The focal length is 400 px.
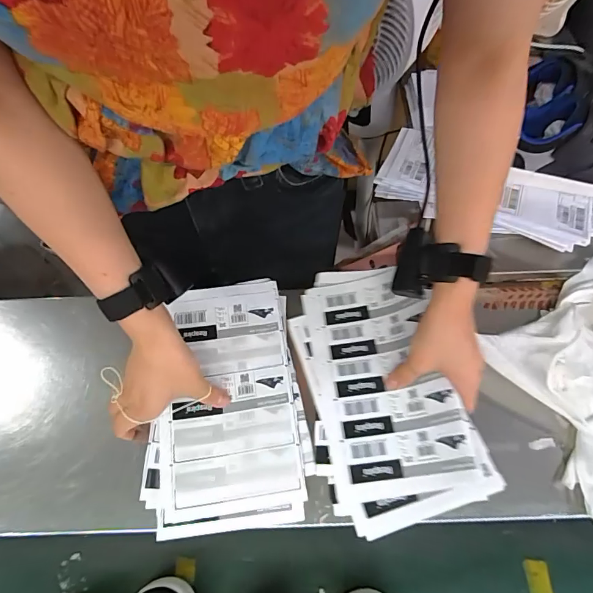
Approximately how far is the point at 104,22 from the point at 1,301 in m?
0.457

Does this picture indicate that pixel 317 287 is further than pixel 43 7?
Yes

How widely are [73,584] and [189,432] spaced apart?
0.602 feet

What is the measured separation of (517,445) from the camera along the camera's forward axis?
1.419 feet

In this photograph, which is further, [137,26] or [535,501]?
[535,501]

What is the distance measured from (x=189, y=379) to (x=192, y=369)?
10 mm

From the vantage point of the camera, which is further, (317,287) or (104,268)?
(317,287)

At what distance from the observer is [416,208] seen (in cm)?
112.7

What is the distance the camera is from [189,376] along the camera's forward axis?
39.1cm

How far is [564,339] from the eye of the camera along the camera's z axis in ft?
1.476

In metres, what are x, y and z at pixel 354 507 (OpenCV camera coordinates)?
(0.057, 0.209, 0.399)

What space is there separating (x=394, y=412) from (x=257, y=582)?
0.218 metres

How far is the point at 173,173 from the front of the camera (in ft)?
1.196

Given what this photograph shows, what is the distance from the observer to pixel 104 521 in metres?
0.398

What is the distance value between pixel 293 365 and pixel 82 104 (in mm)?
316

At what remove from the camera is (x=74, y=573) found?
0.411 m

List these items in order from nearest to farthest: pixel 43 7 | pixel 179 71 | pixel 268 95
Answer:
pixel 43 7 → pixel 179 71 → pixel 268 95

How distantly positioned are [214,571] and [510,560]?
0.299m

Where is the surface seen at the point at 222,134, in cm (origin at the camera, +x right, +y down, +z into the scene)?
(-5.0, -11.0, 27.4)

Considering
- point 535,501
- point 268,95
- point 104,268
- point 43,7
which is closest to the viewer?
point 43,7

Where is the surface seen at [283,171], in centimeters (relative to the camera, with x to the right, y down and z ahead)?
(-1.3, -12.5, 40.4)

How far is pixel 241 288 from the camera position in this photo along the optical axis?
1.651 feet

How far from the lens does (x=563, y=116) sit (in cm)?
48.4
